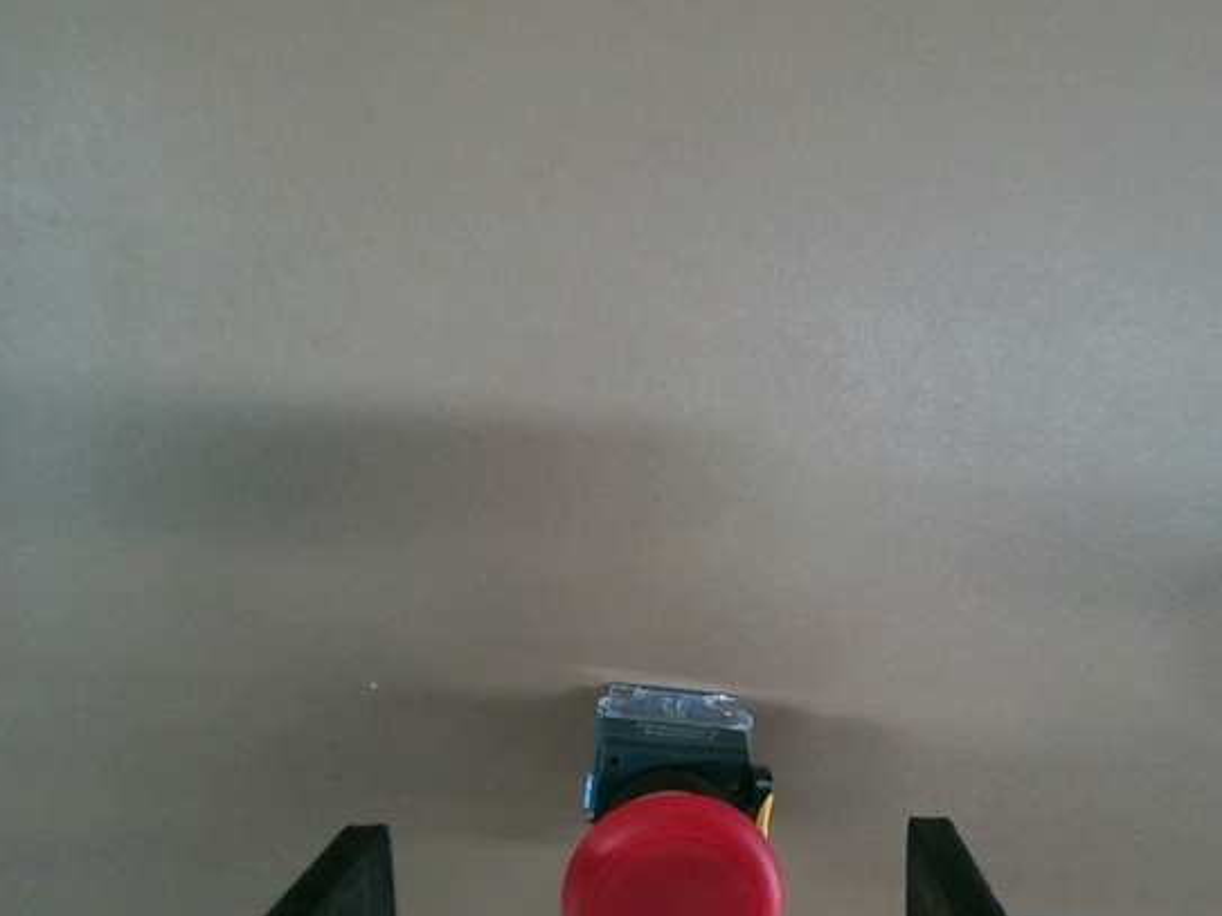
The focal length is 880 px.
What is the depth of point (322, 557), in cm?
21.2
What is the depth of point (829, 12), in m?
0.203
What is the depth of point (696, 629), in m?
0.220
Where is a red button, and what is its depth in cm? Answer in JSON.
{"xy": [674, 878], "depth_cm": 14.8}
